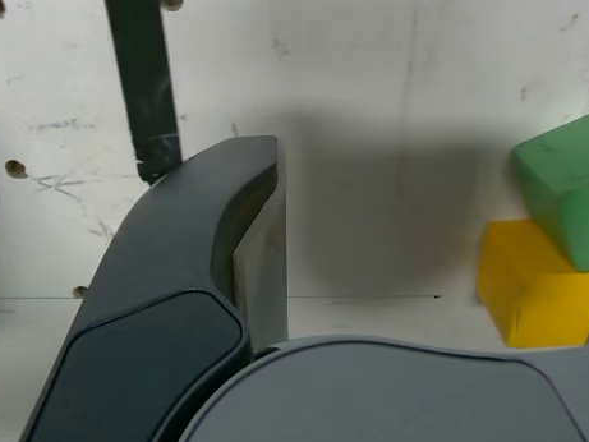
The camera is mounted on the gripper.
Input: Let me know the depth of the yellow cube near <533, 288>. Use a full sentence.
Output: From the lens, the yellow cube near <533, 288> is about 0.206 meters away.
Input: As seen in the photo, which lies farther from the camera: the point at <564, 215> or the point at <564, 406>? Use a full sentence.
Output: Between the point at <564, 215> and the point at <564, 406>, the more distant from the lens is the point at <564, 215>.
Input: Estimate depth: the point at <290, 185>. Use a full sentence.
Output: Measured from the camera, the point at <290, 185> is 0.217 meters away.
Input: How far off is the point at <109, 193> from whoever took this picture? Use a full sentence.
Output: The range from the camera to the point at <109, 193> is 0.214 meters.
